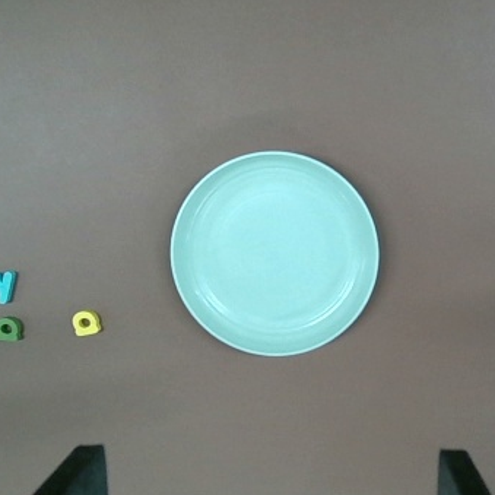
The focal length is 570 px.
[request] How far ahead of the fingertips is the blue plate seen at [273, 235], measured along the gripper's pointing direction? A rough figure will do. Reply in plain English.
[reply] Counting only the direction the gripper points, the blue plate seen at [273, 235] is ahead of the jaw tips by 398 millimeters.
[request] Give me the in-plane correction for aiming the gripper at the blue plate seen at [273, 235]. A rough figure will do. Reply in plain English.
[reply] The lateral and vertical move bringing the gripper in line with the blue plate seen at [273, 235] is 26 millimeters to the left and 34 millimeters up.
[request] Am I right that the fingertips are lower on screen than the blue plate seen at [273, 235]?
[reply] Yes.
